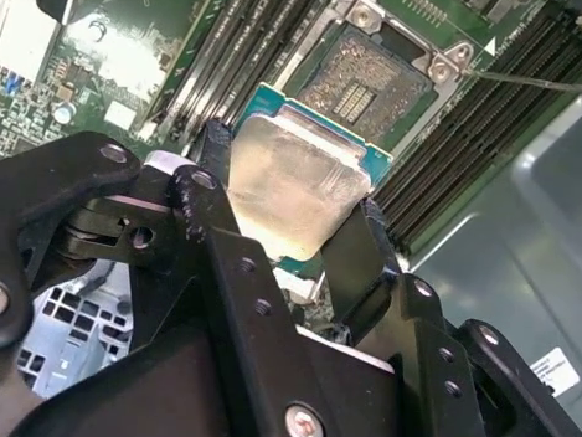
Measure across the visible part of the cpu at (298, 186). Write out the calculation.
True size ~ 4.1 cm
Endpoints: (231, 147), (348, 216)
Size in the image = sqrt((348 - 231)**2 + (216 - 147)**2) = 136 px
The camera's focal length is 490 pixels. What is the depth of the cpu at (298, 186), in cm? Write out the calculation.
Depth = focal length * true size / size in the image = 490 * 4.1 / 136 = 14.8 cm
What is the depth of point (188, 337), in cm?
7.5
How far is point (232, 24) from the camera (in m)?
0.220
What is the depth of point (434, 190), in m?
0.265
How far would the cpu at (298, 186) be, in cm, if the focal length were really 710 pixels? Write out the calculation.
Depth = focal length * true size / size in the image = 710 * 4.1 / 136 = 21.4 cm
